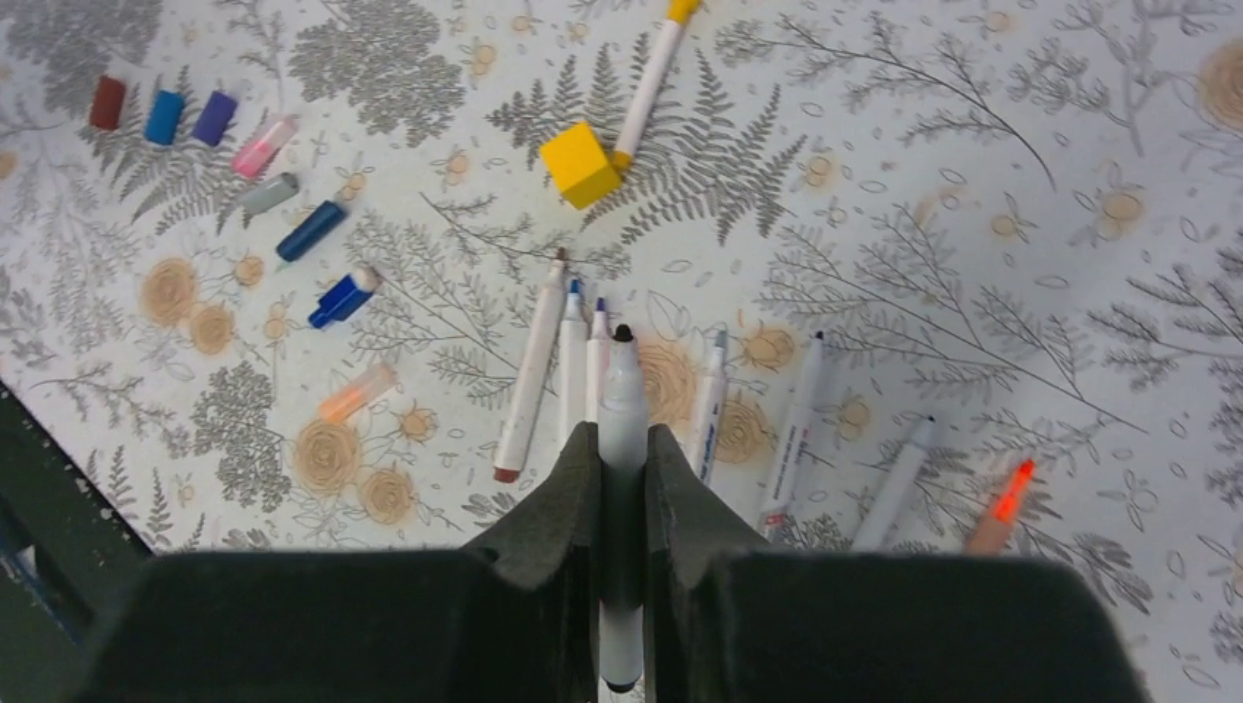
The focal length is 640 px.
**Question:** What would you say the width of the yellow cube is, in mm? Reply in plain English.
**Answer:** roughly 25mm

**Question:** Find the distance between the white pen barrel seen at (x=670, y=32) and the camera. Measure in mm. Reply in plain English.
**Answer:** The camera is 299mm from the white pen barrel seen at (x=670, y=32).

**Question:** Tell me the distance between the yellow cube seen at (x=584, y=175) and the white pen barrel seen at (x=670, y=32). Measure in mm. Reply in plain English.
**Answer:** My estimate is 86mm.

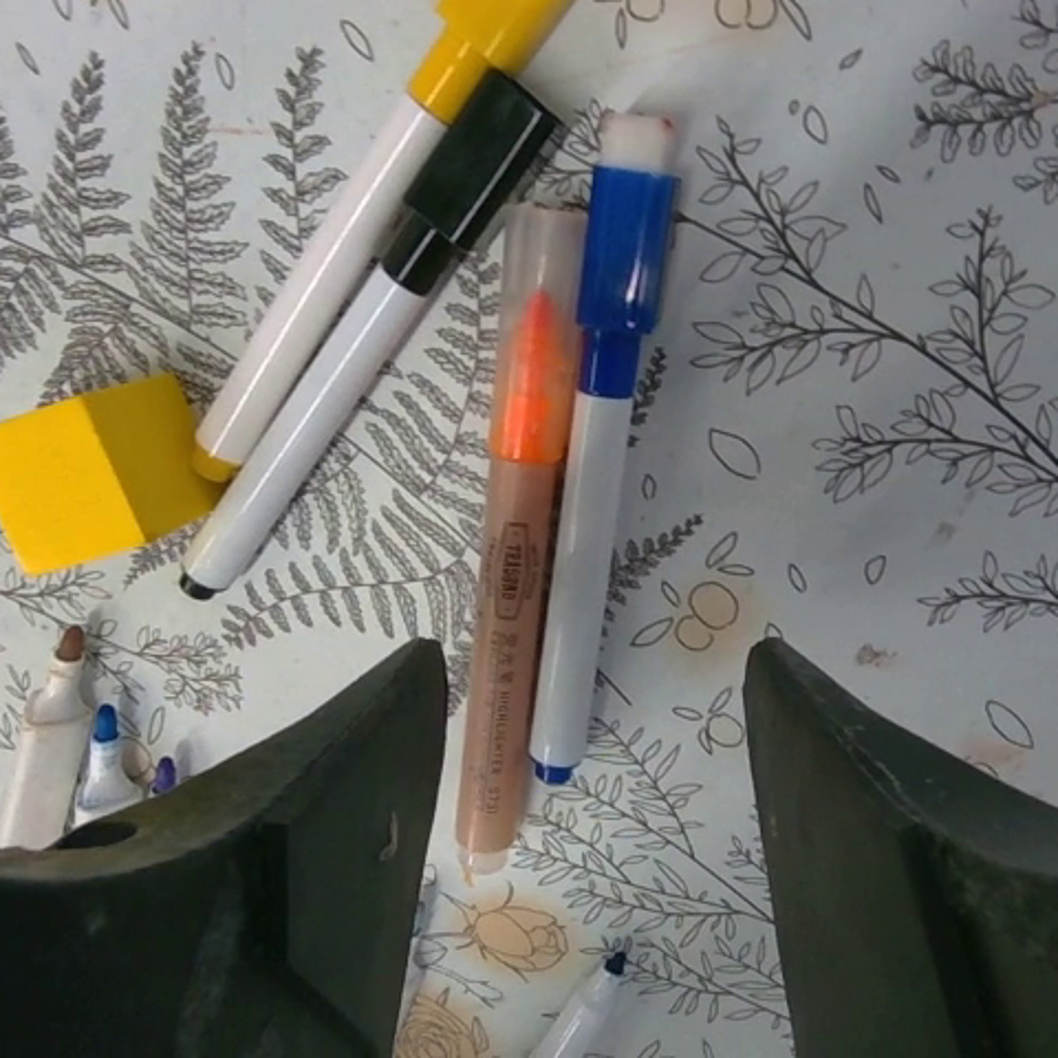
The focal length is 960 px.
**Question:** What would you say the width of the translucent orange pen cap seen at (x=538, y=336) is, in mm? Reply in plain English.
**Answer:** roughly 12mm

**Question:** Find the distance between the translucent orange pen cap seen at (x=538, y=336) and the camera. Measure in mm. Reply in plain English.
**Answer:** The camera is 145mm from the translucent orange pen cap seen at (x=538, y=336).

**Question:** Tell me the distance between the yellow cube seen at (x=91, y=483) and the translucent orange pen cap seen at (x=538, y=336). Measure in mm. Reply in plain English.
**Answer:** My estimate is 74mm.

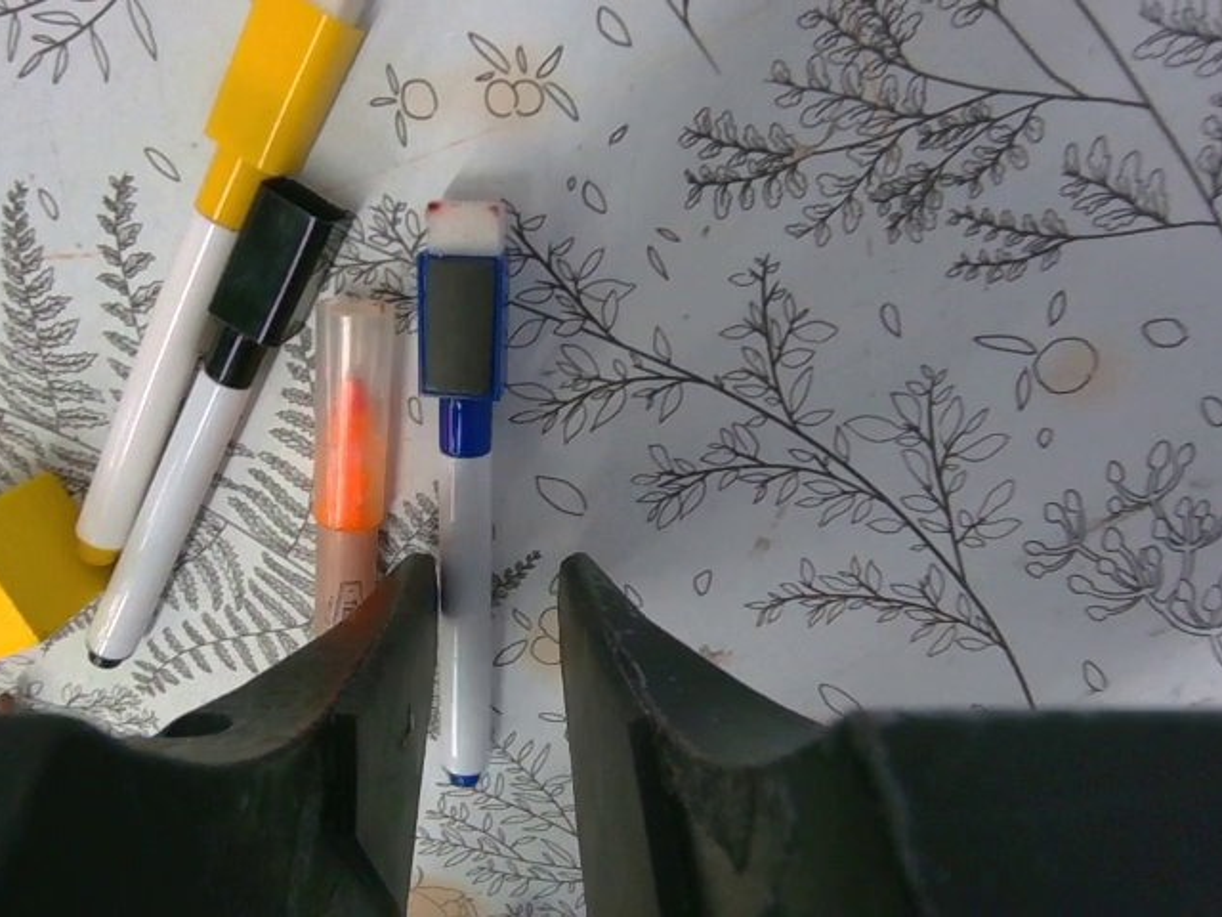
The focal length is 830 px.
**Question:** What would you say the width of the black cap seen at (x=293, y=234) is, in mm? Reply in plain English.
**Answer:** roughly 13mm

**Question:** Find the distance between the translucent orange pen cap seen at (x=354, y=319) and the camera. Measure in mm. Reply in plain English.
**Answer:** The camera is 127mm from the translucent orange pen cap seen at (x=354, y=319).

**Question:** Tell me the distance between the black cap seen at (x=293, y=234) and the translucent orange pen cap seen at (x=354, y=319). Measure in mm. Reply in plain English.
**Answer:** My estimate is 16mm.

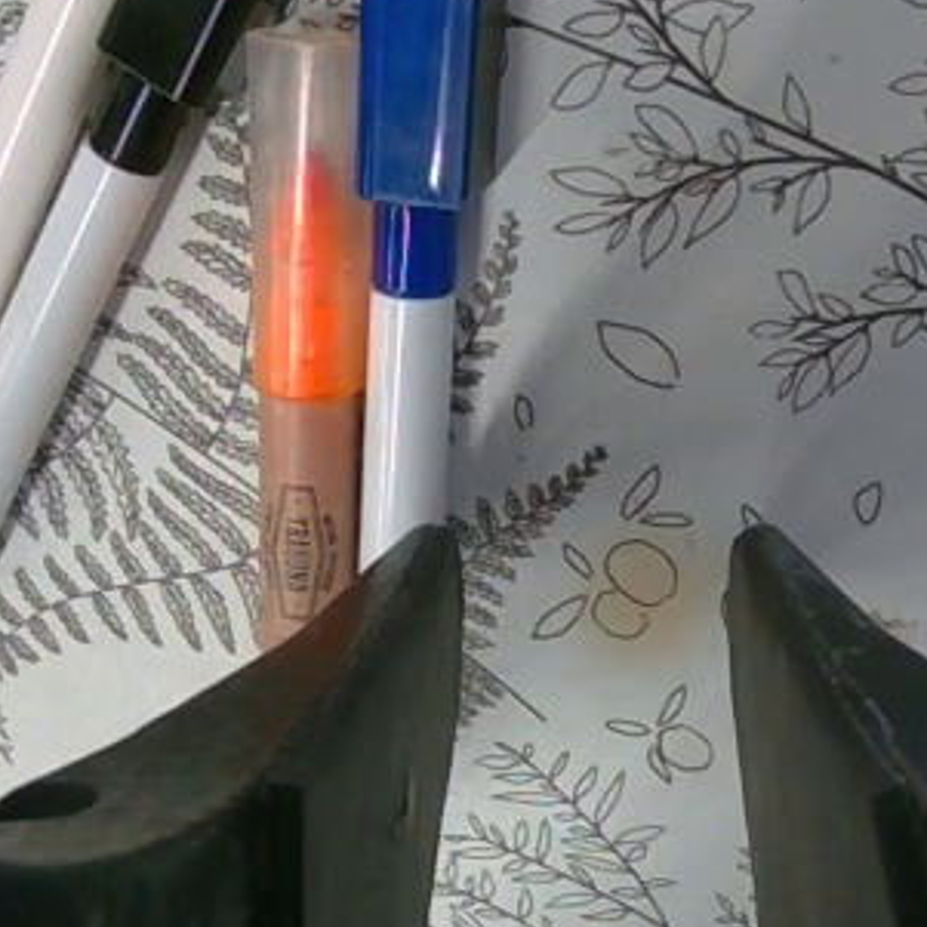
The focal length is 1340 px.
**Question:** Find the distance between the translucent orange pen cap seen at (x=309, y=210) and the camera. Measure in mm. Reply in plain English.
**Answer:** The camera is 137mm from the translucent orange pen cap seen at (x=309, y=210).

